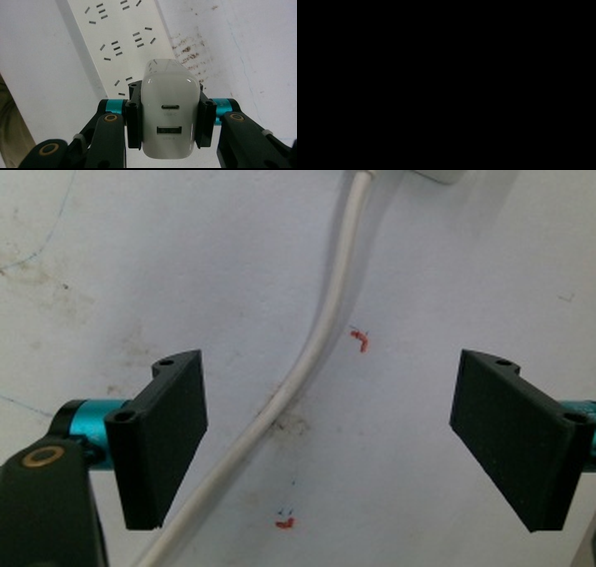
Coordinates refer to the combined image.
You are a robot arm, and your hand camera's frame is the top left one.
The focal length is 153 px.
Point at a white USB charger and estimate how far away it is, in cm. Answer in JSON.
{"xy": [170, 117], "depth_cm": 8.3}
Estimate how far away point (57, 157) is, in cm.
5.1
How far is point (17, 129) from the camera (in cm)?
33.4
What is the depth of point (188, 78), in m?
0.08
